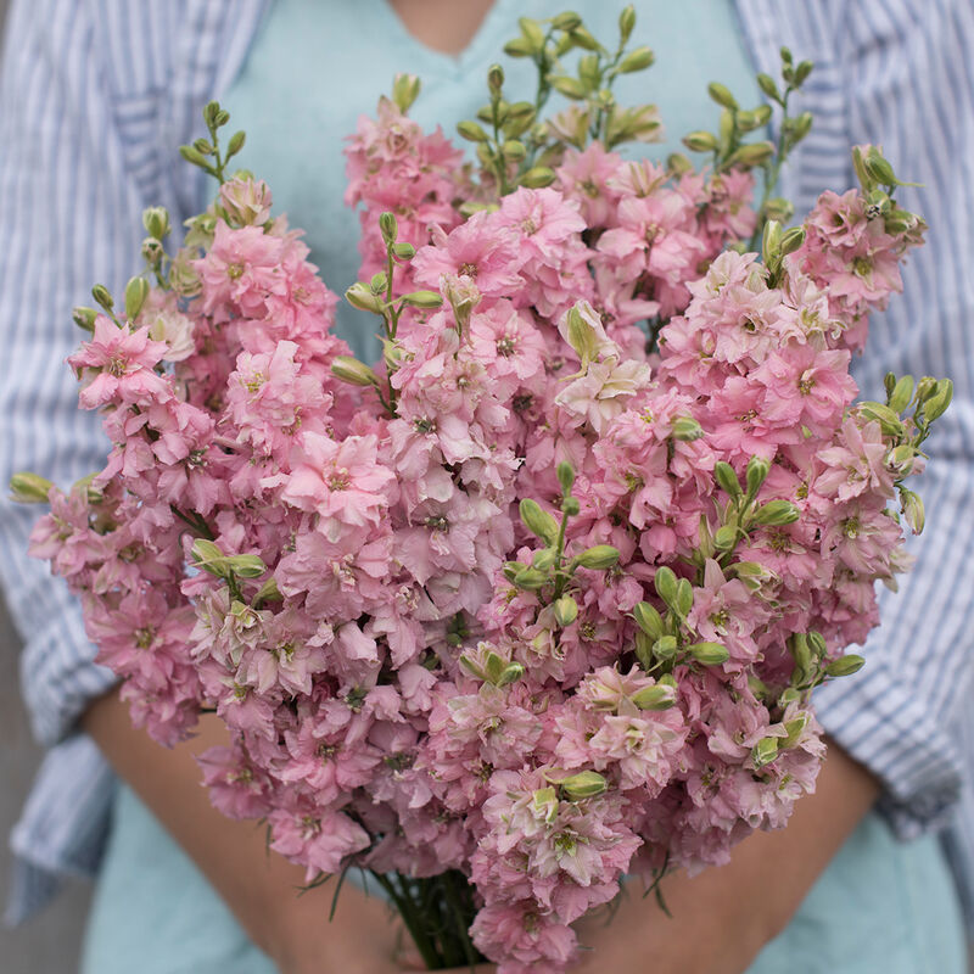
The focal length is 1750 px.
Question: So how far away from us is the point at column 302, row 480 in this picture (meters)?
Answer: Roughly 0.650 m.

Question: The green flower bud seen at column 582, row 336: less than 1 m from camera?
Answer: Yes

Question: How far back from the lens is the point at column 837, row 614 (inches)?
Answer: Somewhere near 27.8 in.

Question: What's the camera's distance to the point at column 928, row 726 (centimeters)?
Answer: About 99.3 cm.

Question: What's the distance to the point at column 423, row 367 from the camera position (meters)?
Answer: It's roughly 0.655 m from the lens.

